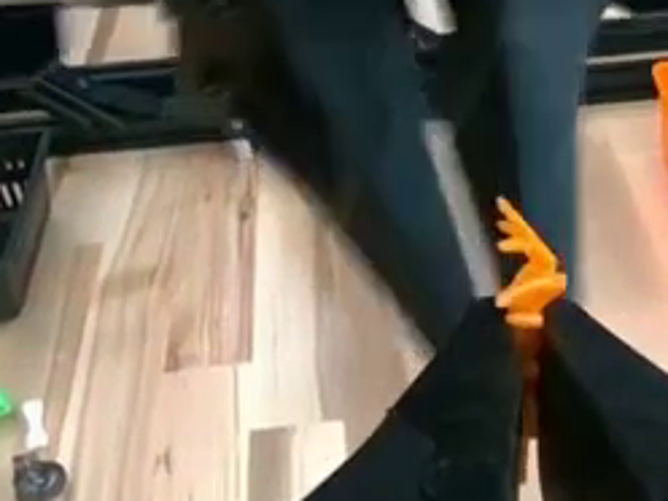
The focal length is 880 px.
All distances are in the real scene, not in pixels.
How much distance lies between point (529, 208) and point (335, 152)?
3.1 centimetres

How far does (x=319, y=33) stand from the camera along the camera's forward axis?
0.428 feet

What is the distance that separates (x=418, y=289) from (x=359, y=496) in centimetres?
7.0

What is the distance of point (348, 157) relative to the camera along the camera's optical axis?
131mm

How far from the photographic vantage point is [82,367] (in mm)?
461

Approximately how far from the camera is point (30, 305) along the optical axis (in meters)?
0.49

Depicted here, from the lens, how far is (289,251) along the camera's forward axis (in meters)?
0.50

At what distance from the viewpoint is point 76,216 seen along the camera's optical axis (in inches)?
21.29

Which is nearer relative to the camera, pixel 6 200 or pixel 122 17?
pixel 6 200

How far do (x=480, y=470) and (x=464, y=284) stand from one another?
0.06m

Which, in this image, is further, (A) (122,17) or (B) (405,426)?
(A) (122,17)

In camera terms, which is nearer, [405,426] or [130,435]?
[405,426]

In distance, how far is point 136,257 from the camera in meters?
0.51

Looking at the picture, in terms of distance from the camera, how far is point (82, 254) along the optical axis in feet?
1.70

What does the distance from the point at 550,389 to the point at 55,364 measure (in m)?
0.41

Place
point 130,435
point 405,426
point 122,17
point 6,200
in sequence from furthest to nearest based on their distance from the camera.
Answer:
point 122,17
point 6,200
point 130,435
point 405,426

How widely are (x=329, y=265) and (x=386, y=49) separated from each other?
0.36 metres

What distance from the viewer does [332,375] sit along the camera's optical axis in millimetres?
439

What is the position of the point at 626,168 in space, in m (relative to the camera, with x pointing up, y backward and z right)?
(0.051, -0.519, 0.181)

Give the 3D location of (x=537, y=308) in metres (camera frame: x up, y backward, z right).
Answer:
(-0.007, -0.100, 0.024)

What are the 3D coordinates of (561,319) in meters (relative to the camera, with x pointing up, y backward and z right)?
(-0.008, -0.095, 0.025)

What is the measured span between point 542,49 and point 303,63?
0.129 ft

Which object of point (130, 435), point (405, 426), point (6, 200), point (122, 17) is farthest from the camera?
point (122, 17)
